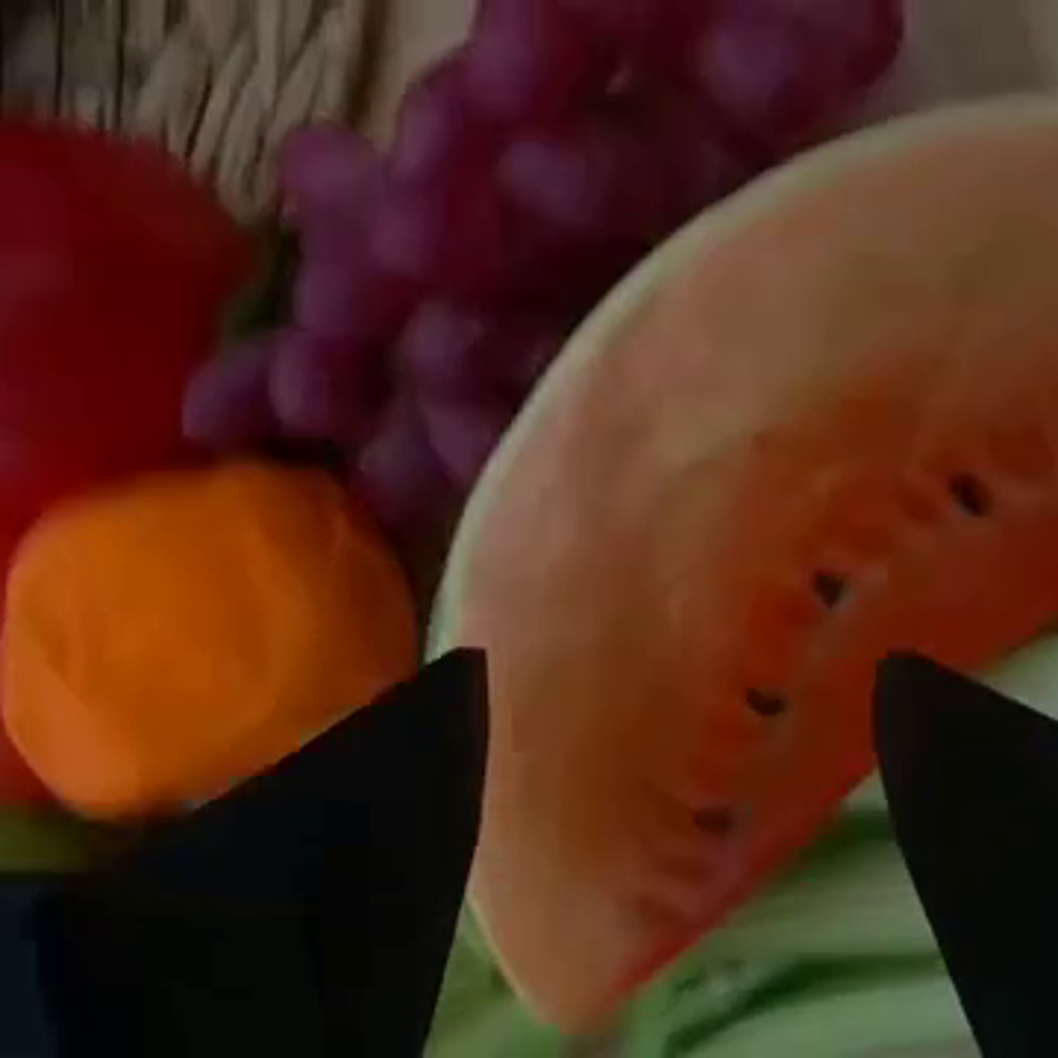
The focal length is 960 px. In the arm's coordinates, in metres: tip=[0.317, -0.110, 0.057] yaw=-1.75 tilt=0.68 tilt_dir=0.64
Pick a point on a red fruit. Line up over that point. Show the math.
Red fruit: at (27, 260)
Spot straight below the gripper: (772, 691)
Offset right in the picture ≈ -0.118 m
Offset up in the picture ≈ 0.071 m
Picture right, in the arm's axes = (cos(yaw), sin(yaw)) = (cos(-1.75), sin(-1.75)) = (-0.178, -0.984)
Picture up, in the arm's axes = (-sin(yaw), cos(yaw)) = (0.984, -0.178)
Move = offset right × picture right + offset up × picture up = -0.118 × (-0.178, -0.984) + 0.071 × (0.984, -0.178) = (0.091, 0.103) m
New position = tip + move = (0.317, -0.110) + (0.091, 0.103) = (0.408, -0.007) m
Distance to move = √(0.091² + 0.103²) = 0.137 m
Lined up before moving (within 0.02 m)? 0.137 ≥ 0.02, so no
